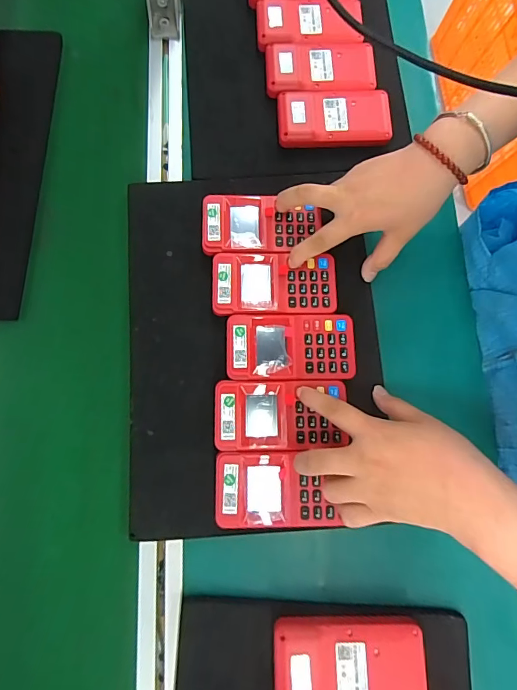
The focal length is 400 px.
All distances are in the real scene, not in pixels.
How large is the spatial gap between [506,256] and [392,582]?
0.312m

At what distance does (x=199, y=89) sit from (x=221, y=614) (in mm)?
532

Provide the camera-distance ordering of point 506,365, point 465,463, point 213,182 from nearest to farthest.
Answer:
1. point 465,463
2. point 506,365
3. point 213,182

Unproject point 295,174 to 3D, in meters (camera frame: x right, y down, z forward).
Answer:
(0.040, -0.193, 0.418)

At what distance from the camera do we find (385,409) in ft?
1.231

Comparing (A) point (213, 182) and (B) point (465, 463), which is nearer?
(B) point (465, 463)

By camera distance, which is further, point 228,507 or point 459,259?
point 459,259

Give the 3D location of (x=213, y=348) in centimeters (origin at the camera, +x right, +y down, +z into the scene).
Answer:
(-4.6, -0.3, 40.7)

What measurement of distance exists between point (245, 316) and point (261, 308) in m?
0.017

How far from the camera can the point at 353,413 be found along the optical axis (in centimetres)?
34.9

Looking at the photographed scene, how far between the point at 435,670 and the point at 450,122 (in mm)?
462

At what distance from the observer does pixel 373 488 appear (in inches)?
13.01

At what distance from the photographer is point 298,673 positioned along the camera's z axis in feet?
1.239

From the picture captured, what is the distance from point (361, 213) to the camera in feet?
1.118

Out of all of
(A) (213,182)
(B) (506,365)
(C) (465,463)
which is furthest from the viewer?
(A) (213,182)

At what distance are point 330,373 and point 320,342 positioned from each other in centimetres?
3.0

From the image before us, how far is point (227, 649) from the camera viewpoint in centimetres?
39.5

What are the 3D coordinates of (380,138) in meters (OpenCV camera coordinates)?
(0.131, -0.227, 0.404)

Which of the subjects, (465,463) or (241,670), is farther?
(241,670)

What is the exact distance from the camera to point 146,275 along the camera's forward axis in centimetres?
40.2

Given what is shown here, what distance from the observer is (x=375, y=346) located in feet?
1.336

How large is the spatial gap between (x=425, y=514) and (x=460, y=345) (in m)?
0.188

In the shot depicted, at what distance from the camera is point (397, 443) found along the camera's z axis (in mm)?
321
